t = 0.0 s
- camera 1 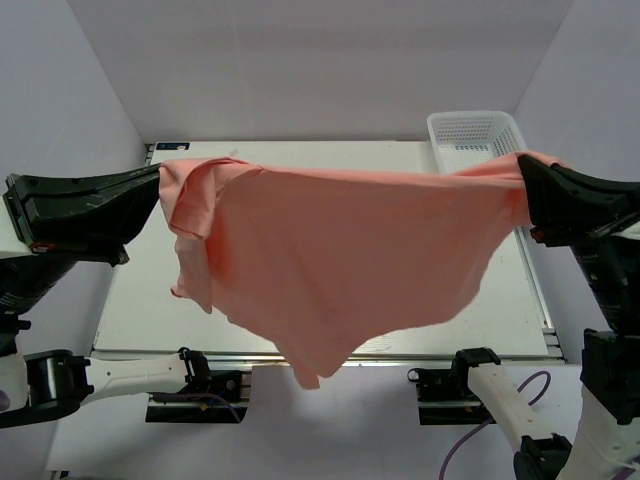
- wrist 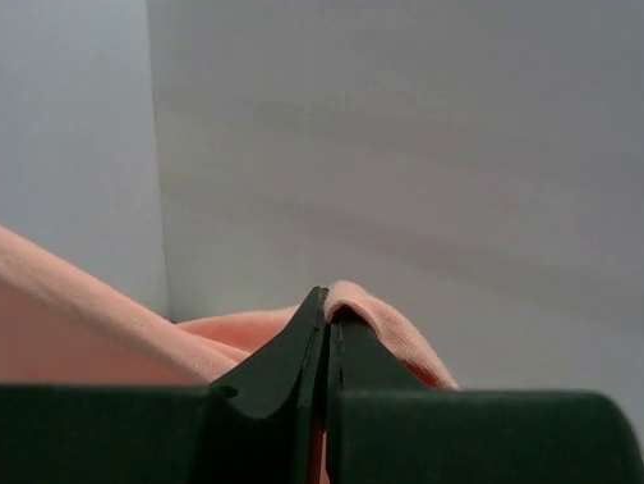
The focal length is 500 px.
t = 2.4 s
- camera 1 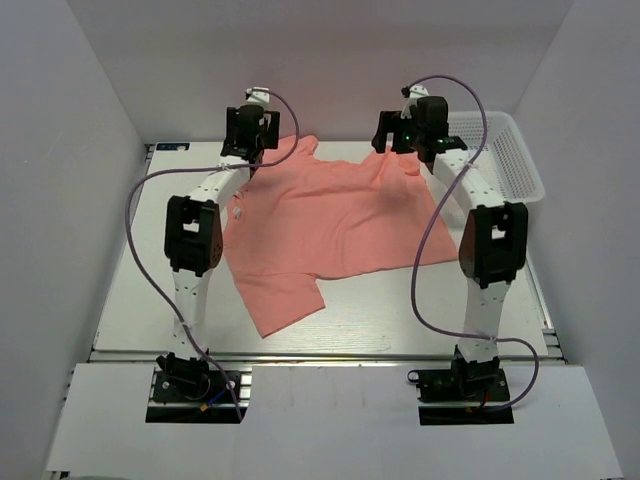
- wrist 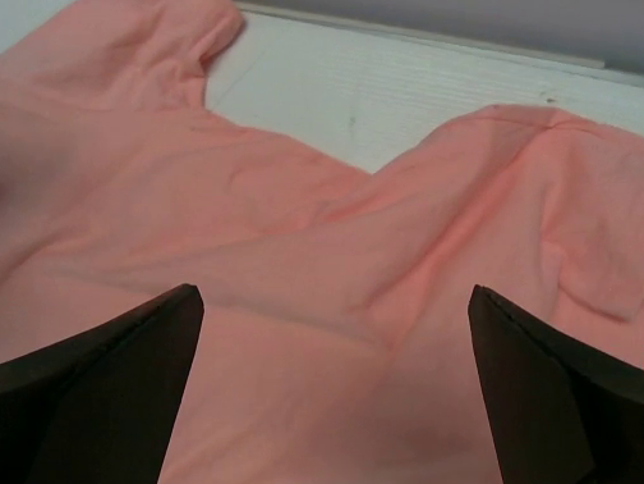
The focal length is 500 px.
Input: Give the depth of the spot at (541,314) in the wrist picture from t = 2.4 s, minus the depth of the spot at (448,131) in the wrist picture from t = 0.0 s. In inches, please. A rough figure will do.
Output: -19 in.
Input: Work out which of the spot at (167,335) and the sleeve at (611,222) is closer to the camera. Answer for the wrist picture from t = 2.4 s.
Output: The spot at (167,335).
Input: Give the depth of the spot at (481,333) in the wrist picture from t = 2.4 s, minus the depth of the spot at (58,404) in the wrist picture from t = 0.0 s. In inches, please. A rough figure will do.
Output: 4 in.
